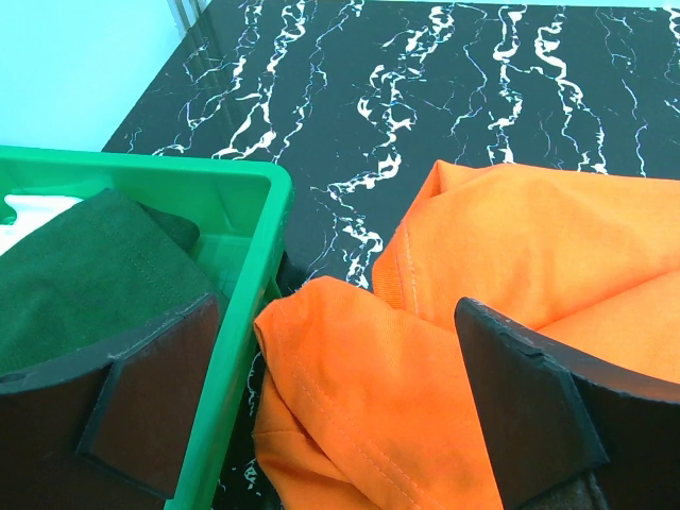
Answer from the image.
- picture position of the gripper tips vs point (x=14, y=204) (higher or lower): lower
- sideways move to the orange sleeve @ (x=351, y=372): right by 0.007 metres
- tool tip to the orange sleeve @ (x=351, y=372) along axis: 0.007 metres
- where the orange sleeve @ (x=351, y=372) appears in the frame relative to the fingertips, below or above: below
